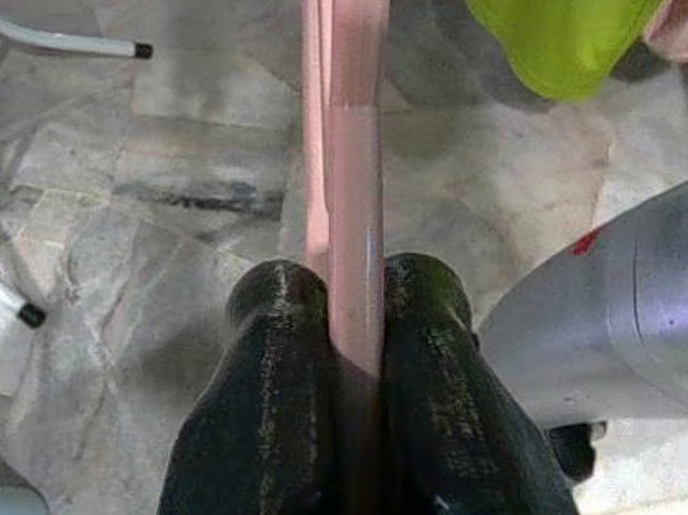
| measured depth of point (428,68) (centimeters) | 103.0 |
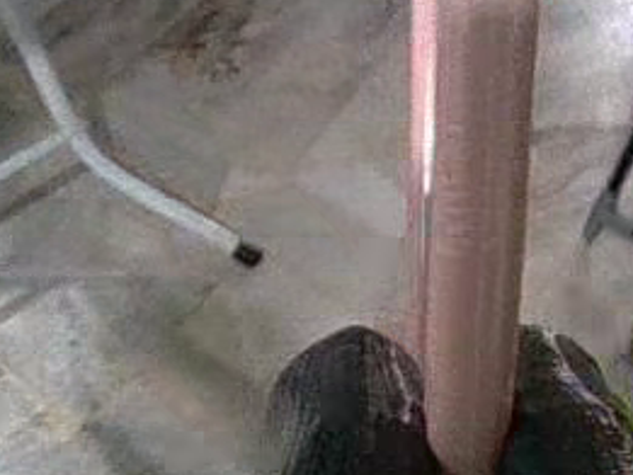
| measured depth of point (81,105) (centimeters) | 124.3 |
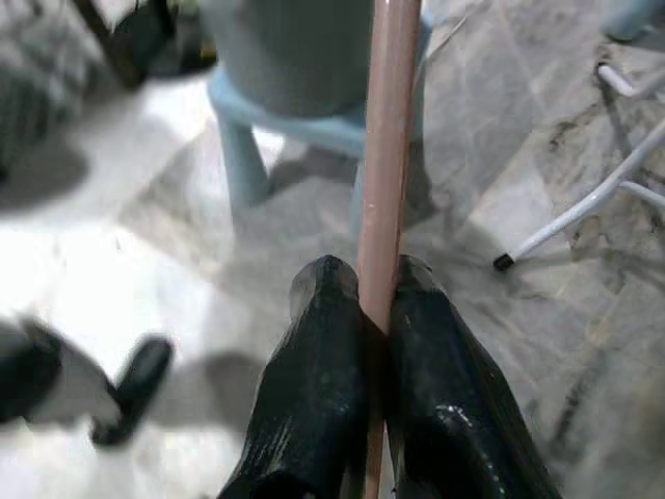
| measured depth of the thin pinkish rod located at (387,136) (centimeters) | 7.4 |
